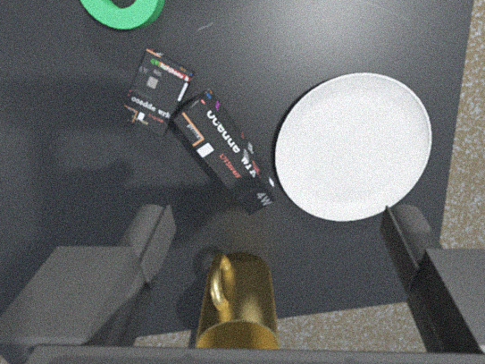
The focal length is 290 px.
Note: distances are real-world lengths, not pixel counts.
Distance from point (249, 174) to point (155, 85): 10.6 cm
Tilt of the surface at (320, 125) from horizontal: 0 degrees
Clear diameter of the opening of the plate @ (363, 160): 14.5 cm
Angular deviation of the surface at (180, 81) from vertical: 89 degrees
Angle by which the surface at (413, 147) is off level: 22 degrees
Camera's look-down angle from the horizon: 63 degrees
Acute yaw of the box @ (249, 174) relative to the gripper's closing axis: 58 degrees
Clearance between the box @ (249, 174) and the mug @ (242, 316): 6.4 cm
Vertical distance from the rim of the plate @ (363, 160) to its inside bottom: 1.0 cm
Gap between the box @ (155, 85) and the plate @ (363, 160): 8.8 cm
